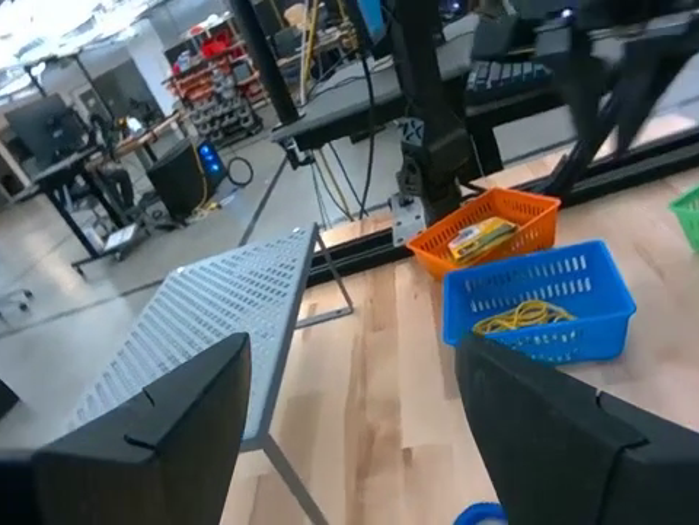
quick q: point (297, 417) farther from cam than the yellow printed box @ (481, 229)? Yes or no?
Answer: No
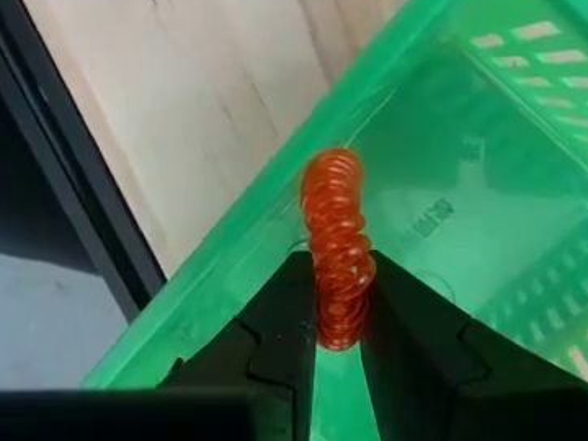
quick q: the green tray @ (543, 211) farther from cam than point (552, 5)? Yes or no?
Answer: Yes
